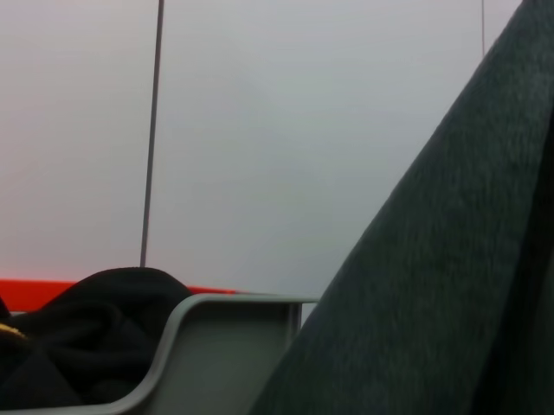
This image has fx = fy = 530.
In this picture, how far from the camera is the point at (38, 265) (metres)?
0.390 metres.
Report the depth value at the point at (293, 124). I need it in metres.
0.479 metres.
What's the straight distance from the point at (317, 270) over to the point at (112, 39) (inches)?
10.2 inches.
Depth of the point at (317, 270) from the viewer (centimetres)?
48.0 centimetres.
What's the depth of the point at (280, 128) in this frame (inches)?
18.6 inches.
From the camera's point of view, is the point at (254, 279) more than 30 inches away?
Nope.
